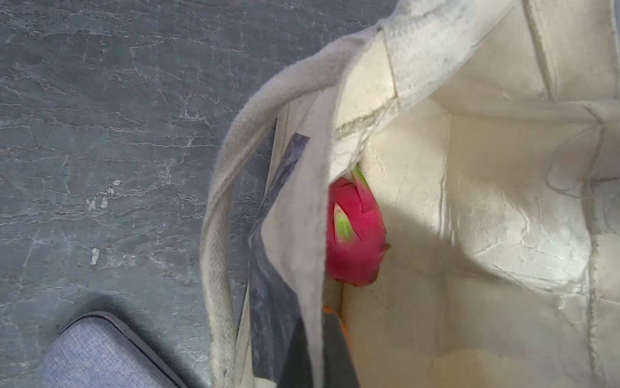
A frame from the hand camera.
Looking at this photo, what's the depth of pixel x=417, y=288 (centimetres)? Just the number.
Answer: 34.6
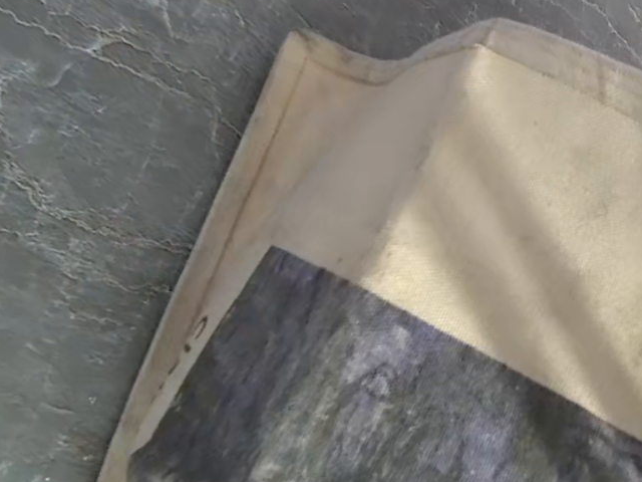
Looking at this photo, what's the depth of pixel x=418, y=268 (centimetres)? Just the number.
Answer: 21.3
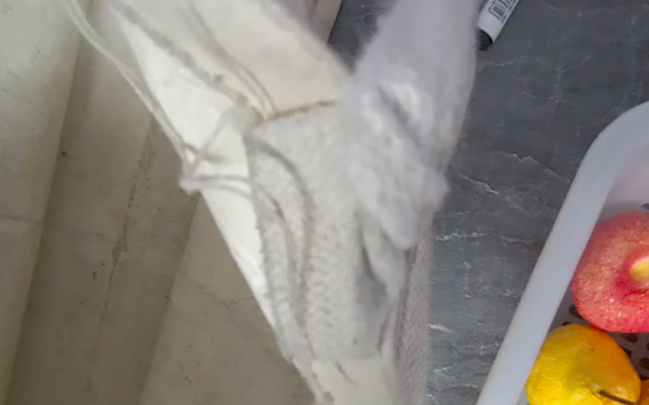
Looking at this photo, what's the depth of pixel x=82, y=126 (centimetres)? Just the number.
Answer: 32.8
